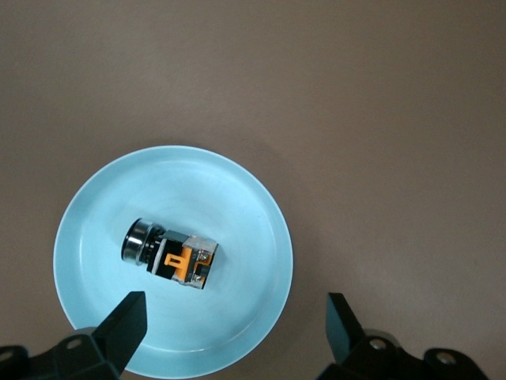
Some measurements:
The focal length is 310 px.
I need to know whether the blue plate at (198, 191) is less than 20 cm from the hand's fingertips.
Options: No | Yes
Yes
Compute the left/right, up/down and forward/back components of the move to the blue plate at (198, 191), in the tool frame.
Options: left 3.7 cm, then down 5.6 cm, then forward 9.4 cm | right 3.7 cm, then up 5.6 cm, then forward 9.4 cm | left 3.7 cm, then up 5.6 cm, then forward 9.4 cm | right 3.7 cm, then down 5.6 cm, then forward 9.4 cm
left 3.7 cm, then up 5.6 cm, then forward 9.4 cm
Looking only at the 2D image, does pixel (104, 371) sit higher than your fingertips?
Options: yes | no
no
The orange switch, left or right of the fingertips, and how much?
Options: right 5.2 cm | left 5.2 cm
left 5.2 cm
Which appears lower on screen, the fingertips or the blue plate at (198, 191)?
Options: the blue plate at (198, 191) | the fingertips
the fingertips
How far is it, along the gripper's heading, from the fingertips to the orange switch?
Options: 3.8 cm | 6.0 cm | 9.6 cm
6.0 cm
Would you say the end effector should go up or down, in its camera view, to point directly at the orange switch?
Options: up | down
up
